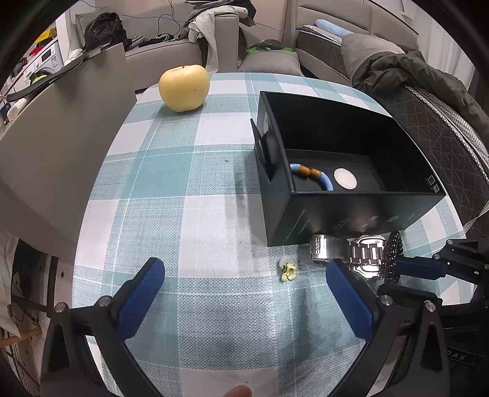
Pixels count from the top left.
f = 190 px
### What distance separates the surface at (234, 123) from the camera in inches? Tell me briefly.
9.2 in.

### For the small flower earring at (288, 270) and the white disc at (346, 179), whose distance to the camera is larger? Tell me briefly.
The white disc.

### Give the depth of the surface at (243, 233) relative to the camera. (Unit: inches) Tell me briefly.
Its depth is about 6.0 in.

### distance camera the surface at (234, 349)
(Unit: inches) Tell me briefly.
It's 4.1 in away.

